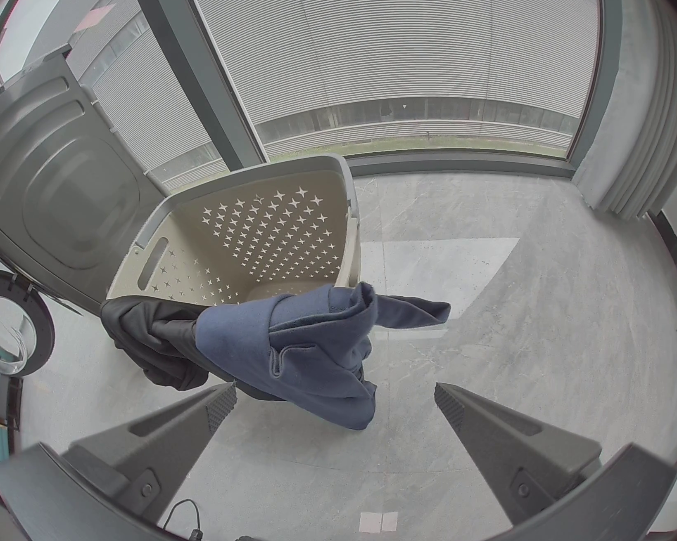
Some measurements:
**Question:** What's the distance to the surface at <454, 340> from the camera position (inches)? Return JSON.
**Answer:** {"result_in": 17}

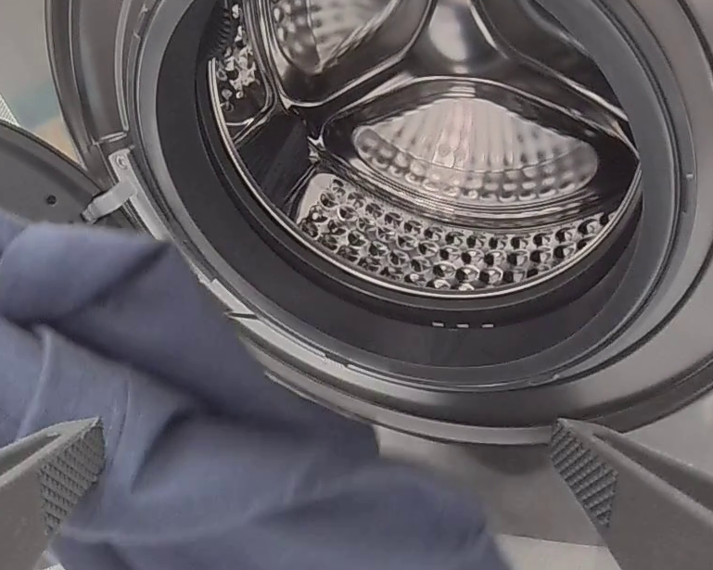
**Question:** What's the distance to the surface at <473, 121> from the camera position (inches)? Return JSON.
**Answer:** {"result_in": 20}

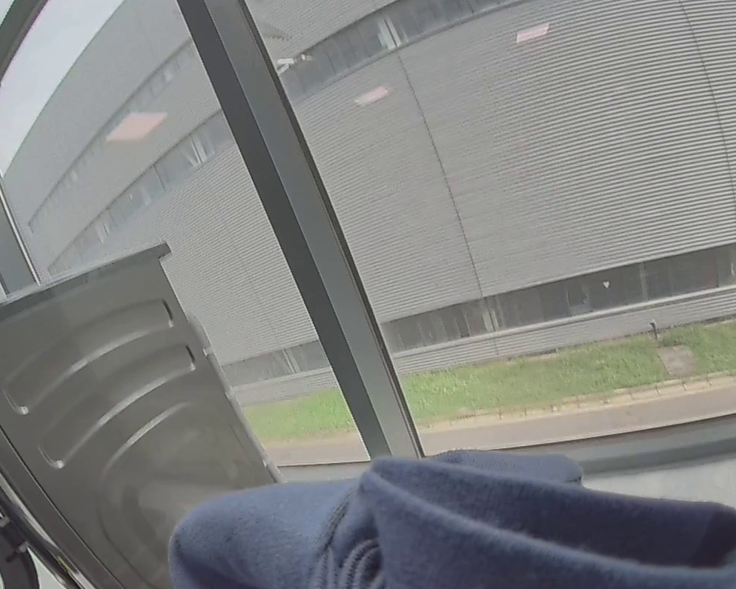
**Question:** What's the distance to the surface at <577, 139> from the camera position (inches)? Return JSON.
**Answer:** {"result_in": 28}

